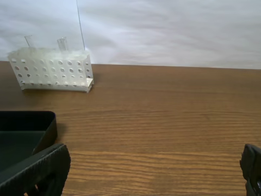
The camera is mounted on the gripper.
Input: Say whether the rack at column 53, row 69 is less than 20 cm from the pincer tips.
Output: No
